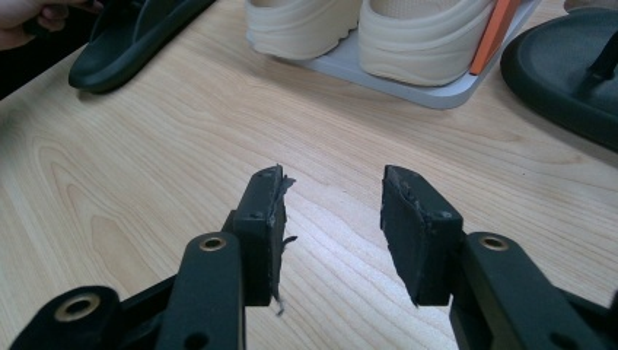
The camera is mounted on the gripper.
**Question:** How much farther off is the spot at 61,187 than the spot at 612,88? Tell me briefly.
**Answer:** 10.2 cm, approximately.

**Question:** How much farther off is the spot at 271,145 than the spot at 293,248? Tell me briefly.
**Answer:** 5.6 cm, approximately.

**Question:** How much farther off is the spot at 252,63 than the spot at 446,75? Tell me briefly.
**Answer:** 11.0 cm, approximately.

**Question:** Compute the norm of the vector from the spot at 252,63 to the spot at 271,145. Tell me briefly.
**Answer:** 12.2 cm or so.

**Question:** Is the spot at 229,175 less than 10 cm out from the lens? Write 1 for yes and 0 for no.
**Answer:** 0

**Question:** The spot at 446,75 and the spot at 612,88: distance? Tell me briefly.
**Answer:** The distance is about 9.2 cm.

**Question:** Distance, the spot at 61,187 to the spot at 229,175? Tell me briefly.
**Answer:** ~17.1 cm

